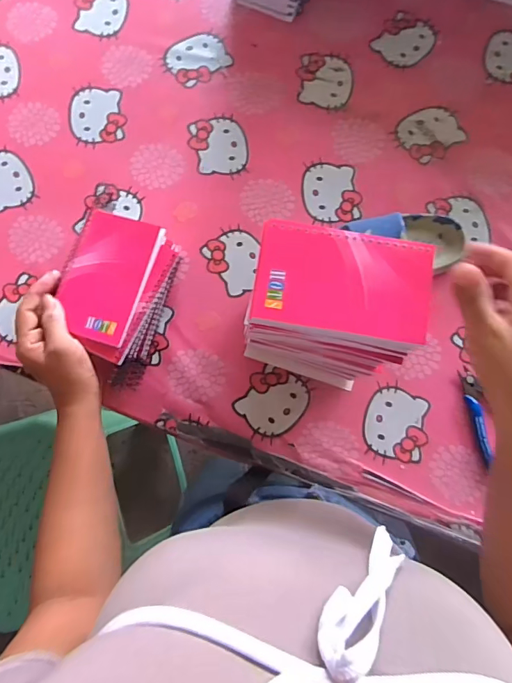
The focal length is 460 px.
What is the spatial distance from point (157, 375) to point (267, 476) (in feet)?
0.565

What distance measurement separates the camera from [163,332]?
0.540 metres

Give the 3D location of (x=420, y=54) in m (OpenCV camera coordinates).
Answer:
(0.221, -0.385, 0.611)

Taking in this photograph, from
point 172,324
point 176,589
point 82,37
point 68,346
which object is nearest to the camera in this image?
point 176,589

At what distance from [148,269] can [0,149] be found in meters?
0.299

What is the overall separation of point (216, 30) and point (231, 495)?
59.8cm

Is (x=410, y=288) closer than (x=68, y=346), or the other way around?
(x=410, y=288)

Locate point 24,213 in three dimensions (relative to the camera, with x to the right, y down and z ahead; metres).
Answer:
(-0.291, -0.161, 0.571)

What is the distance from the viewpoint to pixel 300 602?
0.823 feet

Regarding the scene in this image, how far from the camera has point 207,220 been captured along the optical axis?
1.861 ft

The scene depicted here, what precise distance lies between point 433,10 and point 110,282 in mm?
579

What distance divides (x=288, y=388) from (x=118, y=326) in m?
0.203

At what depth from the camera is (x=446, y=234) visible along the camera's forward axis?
1.799ft

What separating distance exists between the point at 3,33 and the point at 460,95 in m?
0.620

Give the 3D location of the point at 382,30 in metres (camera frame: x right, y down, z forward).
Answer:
(0.173, -0.422, 0.619)

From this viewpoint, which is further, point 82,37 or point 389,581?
point 82,37

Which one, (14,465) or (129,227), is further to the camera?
(14,465)

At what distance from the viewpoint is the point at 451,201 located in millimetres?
572

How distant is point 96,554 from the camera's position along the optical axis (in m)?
0.419

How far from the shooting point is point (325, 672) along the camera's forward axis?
8.39 inches

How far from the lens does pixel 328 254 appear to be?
0.350m

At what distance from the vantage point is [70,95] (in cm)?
59.8

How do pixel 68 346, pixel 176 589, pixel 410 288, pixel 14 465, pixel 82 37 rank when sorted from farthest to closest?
pixel 14 465 → pixel 82 37 → pixel 68 346 → pixel 410 288 → pixel 176 589
